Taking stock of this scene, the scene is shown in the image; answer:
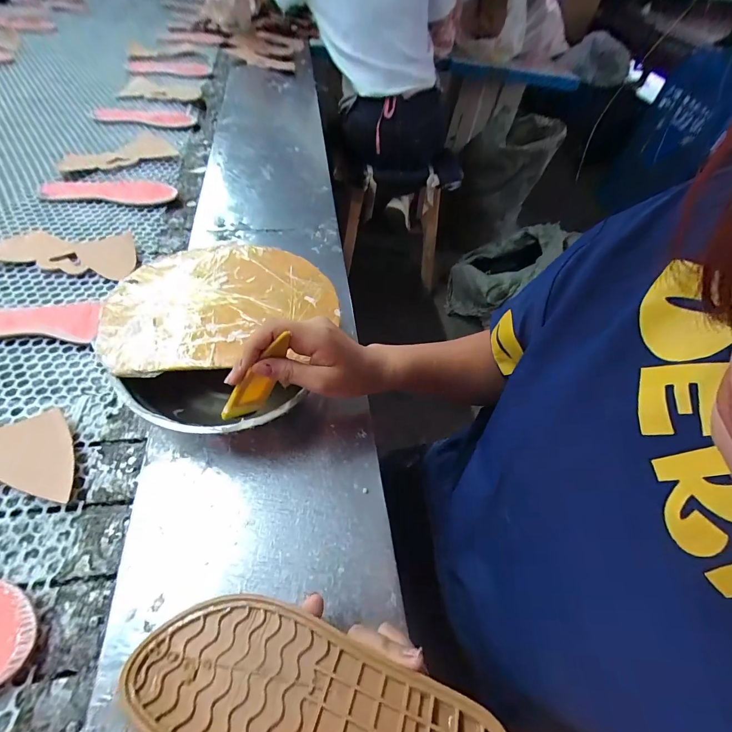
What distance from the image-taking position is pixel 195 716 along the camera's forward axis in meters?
0.213

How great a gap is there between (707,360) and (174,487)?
1.355 ft

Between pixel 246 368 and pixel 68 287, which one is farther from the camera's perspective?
pixel 68 287

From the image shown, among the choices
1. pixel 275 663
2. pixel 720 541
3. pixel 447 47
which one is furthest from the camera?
pixel 447 47

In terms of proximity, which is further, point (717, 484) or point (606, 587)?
point (606, 587)

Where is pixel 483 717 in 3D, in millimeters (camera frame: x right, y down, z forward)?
(75, 224, 230)

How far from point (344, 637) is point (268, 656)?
0.051 m

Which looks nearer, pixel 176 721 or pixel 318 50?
pixel 176 721

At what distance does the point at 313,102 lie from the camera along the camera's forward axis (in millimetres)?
1022

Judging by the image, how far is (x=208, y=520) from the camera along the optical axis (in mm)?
335

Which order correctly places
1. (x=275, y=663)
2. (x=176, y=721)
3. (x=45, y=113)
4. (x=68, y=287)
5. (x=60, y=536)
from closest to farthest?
(x=176, y=721) < (x=275, y=663) < (x=60, y=536) < (x=68, y=287) < (x=45, y=113)

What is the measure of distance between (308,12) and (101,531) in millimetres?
1396

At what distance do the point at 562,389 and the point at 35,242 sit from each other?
2.401ft

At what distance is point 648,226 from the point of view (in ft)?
0.704

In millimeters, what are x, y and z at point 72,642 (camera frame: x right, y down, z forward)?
(-240, 226, 296)

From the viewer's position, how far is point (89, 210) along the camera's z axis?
622mm

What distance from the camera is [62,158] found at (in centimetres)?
69.0

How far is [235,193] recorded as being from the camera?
644mm

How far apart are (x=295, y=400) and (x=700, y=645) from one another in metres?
0.301

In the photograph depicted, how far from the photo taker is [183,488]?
1.144 feet

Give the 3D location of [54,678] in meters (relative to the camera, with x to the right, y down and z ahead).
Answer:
(-0.244, 0.244, 0.282)

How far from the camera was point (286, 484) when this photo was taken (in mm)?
359

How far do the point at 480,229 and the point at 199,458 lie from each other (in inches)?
68.98
